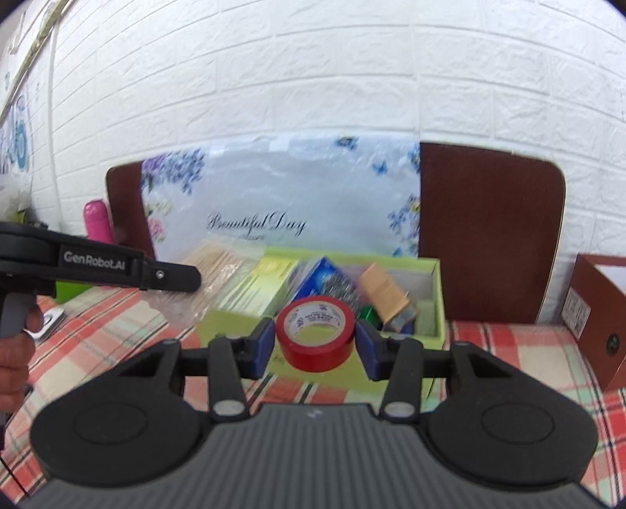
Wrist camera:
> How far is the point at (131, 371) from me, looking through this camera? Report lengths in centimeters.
7cm
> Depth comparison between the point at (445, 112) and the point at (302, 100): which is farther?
the point at (302, 100)
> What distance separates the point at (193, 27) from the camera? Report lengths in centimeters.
36cm
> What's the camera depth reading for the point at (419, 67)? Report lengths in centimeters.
30cm
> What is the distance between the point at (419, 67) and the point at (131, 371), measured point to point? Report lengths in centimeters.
41cm
